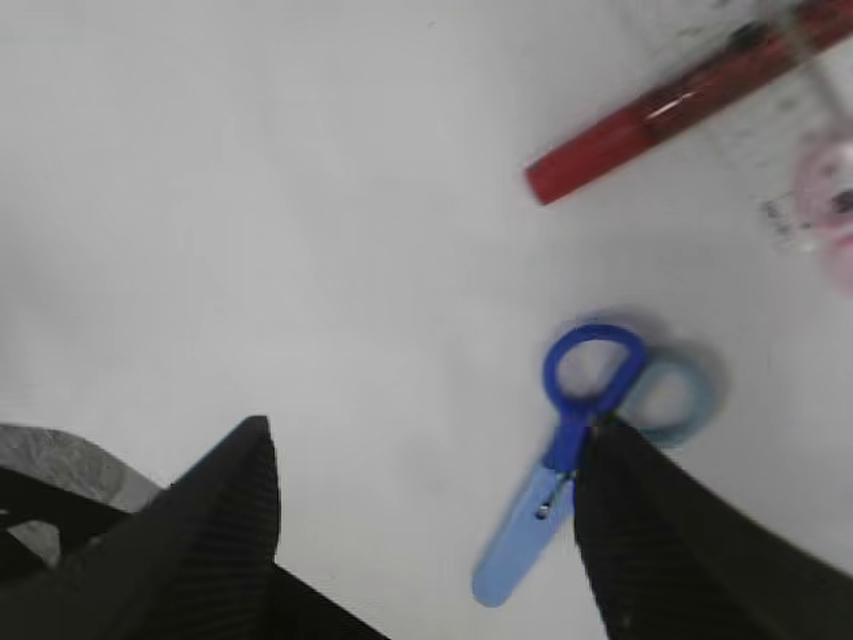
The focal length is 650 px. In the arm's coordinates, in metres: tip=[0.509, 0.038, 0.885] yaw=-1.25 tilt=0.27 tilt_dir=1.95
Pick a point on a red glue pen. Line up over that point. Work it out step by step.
Red glue pen: pixel (667, 112)
Going straight down, the gripper lands at: (498, 249)
Error right in the picture ~ 0.042 m
Error up in the picture ~ 0.045 m
Picture right, in the arm's axes = (cos(yaw), sin(yaw)) = (cos(-1.25), sin(-1.25)) = (0.315, -0.949)
Picture up, in the arm's axes = (-sin(yaw), cos(yaw)) = (0.949, 0.315)
Move = error right * picture right + error up * picture up = 0.042 * (0.315, -0.949) + 0.045 * (0.949, 0.315) = (0.056, -0.026) m
New position = tip + move = (0.509, 0.038) + (0.056, -0.026) = (0.565, 0.012) m
Distance to move = sqrt(0.056**2 + (-0.026)**2) = 0.062 m
Lined up before the move (within 0.02 m)? 0.062 >= 0.02, so no
